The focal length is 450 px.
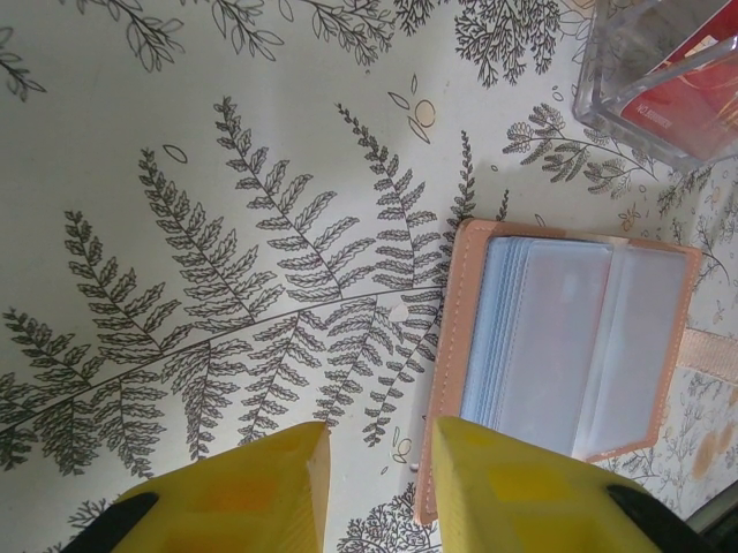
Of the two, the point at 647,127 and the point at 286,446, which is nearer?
the point at 286,446

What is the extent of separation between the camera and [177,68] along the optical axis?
0.293 ft

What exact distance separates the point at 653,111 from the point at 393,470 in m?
0.162

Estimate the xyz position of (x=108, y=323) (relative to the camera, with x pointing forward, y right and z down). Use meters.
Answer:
(0.092, -0.054, 0.009)

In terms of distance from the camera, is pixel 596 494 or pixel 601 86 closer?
pixel 596 494

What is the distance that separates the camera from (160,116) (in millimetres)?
90

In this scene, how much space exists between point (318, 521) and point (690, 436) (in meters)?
0.334

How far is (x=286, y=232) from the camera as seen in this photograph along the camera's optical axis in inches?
4.32

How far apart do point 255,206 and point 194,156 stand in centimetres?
1.7

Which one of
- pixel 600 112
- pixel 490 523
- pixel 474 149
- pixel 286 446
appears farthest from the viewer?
pixel 600 112

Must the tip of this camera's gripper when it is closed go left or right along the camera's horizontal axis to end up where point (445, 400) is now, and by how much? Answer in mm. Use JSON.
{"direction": "right", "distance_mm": 22}

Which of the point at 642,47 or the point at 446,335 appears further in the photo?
the point at 642,47

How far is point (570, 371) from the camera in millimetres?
172

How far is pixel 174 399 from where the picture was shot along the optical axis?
10.2 cm

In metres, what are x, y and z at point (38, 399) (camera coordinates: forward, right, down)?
(0.087, -0.066, 0.024)

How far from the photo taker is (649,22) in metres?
0.163

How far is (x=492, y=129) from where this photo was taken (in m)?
0.143

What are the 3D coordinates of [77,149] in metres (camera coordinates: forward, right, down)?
(0.083, -0.055, -0.024)

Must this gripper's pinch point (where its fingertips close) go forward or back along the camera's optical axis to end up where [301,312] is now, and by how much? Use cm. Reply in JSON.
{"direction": "forward", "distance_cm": 2.3}

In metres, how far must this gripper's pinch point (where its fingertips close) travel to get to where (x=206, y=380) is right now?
0.044

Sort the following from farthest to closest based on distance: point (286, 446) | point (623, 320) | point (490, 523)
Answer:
point (623, 320) → point (286, 446) → point (490, 523)

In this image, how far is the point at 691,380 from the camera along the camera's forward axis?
0.291m

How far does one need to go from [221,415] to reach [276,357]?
19 millimetres

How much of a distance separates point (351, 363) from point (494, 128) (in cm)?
8.6

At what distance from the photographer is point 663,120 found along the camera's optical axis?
175mm

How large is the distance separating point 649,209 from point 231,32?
20.1cm

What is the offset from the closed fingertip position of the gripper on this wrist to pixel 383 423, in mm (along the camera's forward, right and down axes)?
(47, 1, 12)
